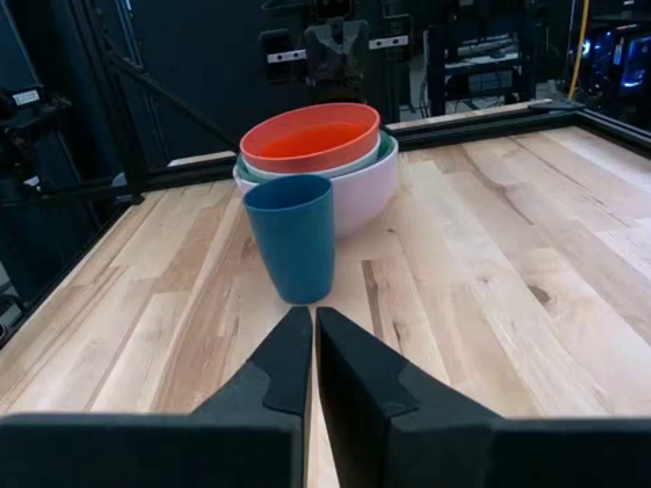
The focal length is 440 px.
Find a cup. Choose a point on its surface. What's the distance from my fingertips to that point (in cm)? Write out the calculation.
Where the fingertips would meet: pixel (312, 322), depth ≈ 10.9 cm
Cup: pixel (290, 237), depth ≈ 35.9 cm
Ahead = object depth - fingertip depth = 35.9 - 10.9 = 25.0 cm
Right of the fingertips ≈ 0.7 cm
Down from the fingertips ≈ -2.6 cm
Straight-line distance = √(ahead² + right² + down²) = √(25.0² + 0.7² + (-2.6)²) = 25.1 cm
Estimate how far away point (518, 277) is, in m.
0.38
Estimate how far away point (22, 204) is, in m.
0.82
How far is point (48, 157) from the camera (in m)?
1.66
